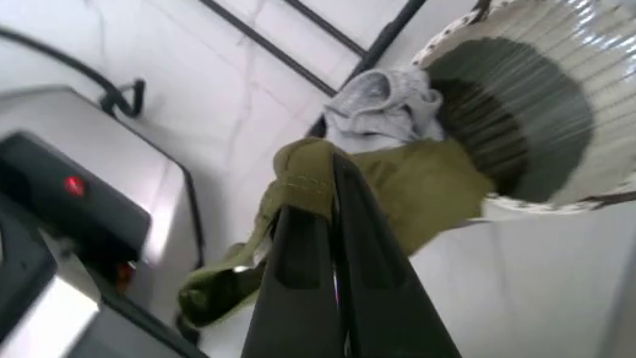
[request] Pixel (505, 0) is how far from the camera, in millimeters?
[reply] 594mm from the camera.
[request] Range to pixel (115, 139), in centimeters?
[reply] Pixel (115, 139) sits about 61.6cm away.
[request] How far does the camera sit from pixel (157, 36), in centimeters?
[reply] The camera is 92.1cm from pixel (157, 36).
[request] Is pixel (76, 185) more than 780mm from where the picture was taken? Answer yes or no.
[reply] No.
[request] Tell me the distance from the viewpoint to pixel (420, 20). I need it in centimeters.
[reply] Roughly 110.2cm.
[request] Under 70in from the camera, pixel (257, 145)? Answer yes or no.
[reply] Yes.
